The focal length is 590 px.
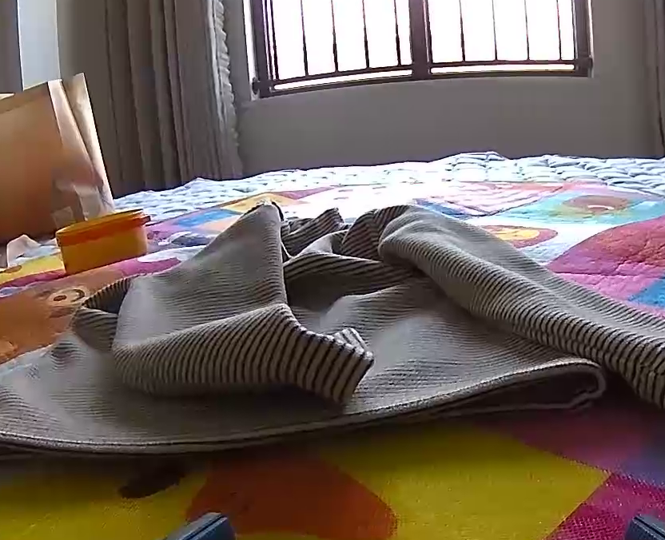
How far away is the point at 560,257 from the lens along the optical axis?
488mm

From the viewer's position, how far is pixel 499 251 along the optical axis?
0.404 m

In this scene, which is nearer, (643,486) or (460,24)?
(643,486)

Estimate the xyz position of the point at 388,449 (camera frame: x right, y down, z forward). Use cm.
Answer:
(2.1, 6.9, 22.3)

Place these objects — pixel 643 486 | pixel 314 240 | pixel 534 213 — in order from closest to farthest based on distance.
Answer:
1. pixel 643 486
2. pixel 314 240
3. pixel 534 213

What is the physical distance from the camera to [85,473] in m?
0.239

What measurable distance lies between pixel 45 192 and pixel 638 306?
3.921ft

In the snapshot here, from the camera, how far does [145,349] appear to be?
30.2 cm

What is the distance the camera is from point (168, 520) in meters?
0.201

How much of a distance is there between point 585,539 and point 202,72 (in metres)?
2.489

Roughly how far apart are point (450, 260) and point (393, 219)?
4.39 inches

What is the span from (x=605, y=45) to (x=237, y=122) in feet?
5.063

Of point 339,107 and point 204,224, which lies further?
point 339,107

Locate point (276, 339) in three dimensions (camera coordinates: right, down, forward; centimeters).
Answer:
(-2.2, 2.6, 23.1)

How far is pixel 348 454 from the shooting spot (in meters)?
0.224

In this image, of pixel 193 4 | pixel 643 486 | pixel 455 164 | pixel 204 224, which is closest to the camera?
pixel 643 486

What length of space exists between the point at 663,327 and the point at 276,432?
0.578 feet

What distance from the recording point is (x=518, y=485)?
18.7cm

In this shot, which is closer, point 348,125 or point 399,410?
point 399,410

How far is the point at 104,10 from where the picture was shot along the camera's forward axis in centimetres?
239.9

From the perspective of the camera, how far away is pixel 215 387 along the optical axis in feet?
0.877

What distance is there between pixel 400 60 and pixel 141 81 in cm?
111.7

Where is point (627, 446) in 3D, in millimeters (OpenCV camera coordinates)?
(110, 65, 197)
